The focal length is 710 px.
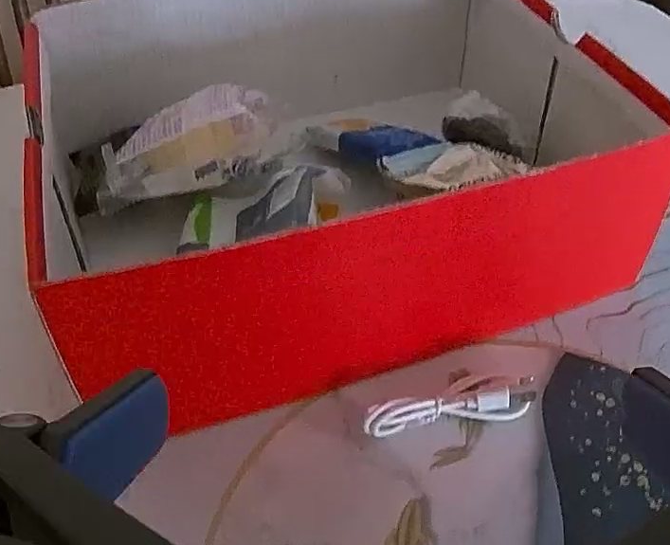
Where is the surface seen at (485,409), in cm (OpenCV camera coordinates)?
(6.6, 6.2, 30.6)

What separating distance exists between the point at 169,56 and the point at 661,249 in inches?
12.06

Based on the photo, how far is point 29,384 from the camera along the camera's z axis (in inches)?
12.33

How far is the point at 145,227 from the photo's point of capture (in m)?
0.383

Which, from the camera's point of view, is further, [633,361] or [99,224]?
[99,224]

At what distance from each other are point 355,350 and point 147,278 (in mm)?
105

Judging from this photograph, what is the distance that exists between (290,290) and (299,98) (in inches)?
8.94

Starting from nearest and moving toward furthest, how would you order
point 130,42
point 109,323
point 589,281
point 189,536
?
point 109,323, point 189,536, point 589,281, point 130,42

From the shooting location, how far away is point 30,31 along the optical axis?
13.17 inches

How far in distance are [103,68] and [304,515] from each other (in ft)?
0.869

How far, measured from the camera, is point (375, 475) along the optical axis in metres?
0.287

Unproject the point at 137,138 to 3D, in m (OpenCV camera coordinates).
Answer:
(-0.093, -0.061, 0.319)

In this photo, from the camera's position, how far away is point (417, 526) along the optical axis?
271mm

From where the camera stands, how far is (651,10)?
595 millimetres

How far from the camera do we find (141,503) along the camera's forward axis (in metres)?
0.276

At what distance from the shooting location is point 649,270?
0.366 m

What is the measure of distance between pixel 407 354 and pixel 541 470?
80mm

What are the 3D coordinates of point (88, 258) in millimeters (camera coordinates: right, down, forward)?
(-134, -6, 368)

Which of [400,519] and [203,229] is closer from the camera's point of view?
[400,519]

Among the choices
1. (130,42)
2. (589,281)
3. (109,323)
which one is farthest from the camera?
(130,42)

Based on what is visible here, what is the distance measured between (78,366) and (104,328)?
0.023 meters

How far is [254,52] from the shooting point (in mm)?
408

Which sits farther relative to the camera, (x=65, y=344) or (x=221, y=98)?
(x=221, y=98)
